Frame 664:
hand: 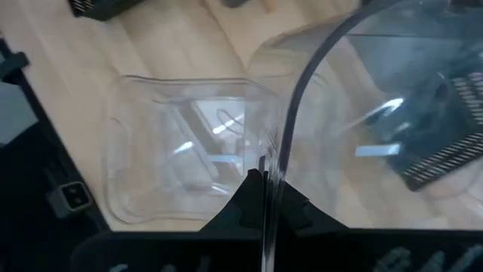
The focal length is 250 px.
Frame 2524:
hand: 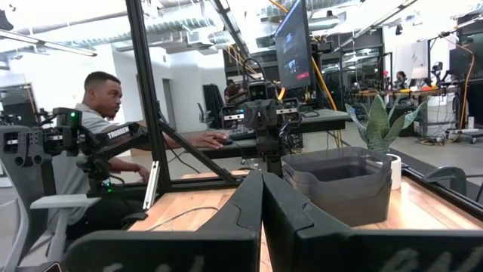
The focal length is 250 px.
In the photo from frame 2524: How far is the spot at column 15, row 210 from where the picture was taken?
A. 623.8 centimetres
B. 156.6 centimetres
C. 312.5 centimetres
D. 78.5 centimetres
D. 78.5 centimetres
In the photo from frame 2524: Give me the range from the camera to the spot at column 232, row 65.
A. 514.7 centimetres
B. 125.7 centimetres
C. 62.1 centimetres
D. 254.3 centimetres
A. 514.7 centimetres
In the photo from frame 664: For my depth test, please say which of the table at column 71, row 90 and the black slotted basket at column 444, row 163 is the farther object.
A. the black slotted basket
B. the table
B. the table
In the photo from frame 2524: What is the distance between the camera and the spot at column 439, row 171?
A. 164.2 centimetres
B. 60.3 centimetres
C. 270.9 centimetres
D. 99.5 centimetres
B. 60.3 centimetres
